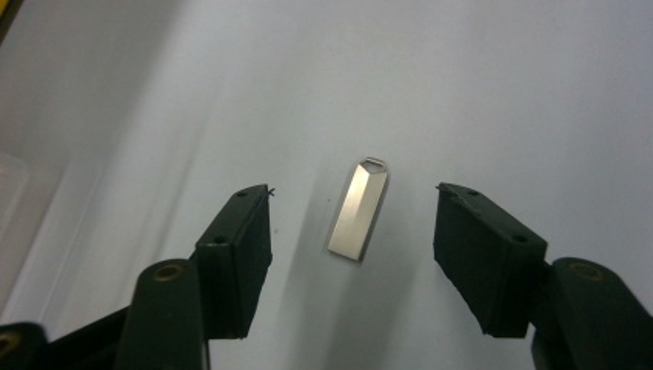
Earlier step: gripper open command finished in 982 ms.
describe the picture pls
Two black gripper fingers are open on either side of a small, shiny metal stick lying on a pale, smooth surface, with part of a clear plastic item at the left edge.

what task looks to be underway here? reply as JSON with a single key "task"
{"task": "picking up a small metal object with a two-finger gripper"}

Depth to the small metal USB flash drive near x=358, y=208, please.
5.0 in

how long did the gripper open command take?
It took 982 ms.

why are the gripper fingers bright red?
They aren't red, the gripper fingers are black.

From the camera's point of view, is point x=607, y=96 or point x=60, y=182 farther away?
Point x=60, y=182

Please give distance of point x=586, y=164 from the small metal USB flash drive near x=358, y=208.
3.3 in

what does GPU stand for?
Graphics processing unit

